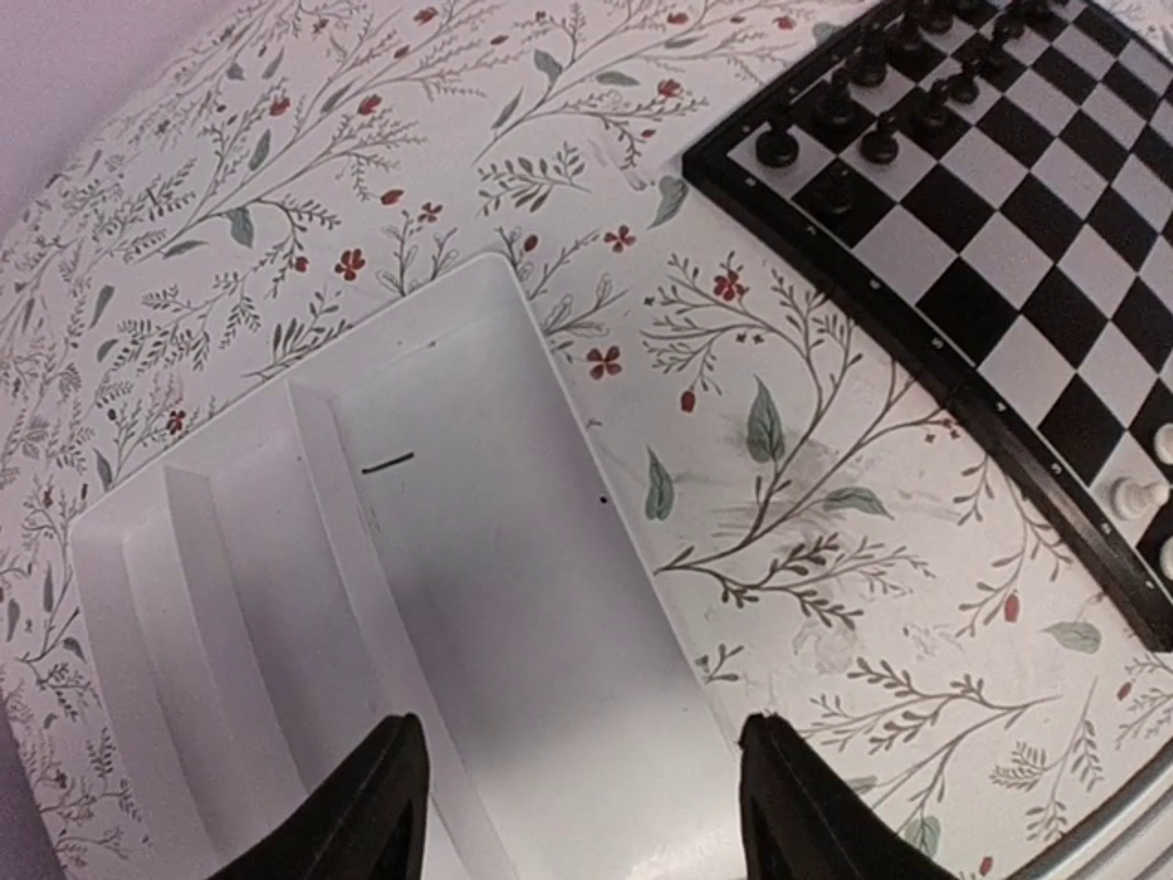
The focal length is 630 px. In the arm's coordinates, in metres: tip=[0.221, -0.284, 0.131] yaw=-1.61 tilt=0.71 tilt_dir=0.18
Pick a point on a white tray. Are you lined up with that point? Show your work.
White tray: at (283, 596)
Going straight down, the gripper lands at: (646, 659)
Gap right in the picture ≈ -0.156 m
Gap up in the picture ≈ 0.017 m
Picture right, in the arm's axes = (cos(yaw), sin(yaw)) = (cos(-1.61), sin(-1.61)) = (-0.039, -0.999)
Picture up, in the arm's axes = (-sin(yaw), cos(yaw)) = (0.999, -0.039)
Move = gap right · picture right + gap up · picture up = -0.156 · (-0.039, -0.999) + 0.017 · (0.999, -0.039) = (0.023, 0.155) m
New position = tip + move = (0.221, -0.284) + (0.023, 0.155) = (0.244, -0.129) m
Length of the move = √(0.023² + 0.155²) = 0.157 m
Lined up (within 0.02 m)? 0.157 ≥ 0.02, so no
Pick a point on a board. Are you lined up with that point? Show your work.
Board: at (1003, 255)
Going straight down, the gripper lands at: (646, 659)
Gap right in the picture ≈ 0.149 m
Gap up in the picture ≈ 0.143 m
Picture right, in the arm's axes = (cos(yaw), sin(yaw)) = (cos(-1.61), sin(-1.61)) = (-0.039, -0.999)
Picture up, in the arm's axes = (-sin(yaw), cos(yaw)) = (0.999, -0.039)
Move = gap right · picture right + gap up · picture up = 0.149 · (-0.039, -0.999) + 0.143 · (0.999, -0.039) = (0.137, -0.154) m
New position = tip + move = (0.221, -0.284) + (0.137, -0.154) = (0.358, -0.438) m
Length of the move = √(0.137² + (-0.154)²) = 0.206 m
Lined up (within 0.02 m)? 0.206 ≥ 0.02, so no
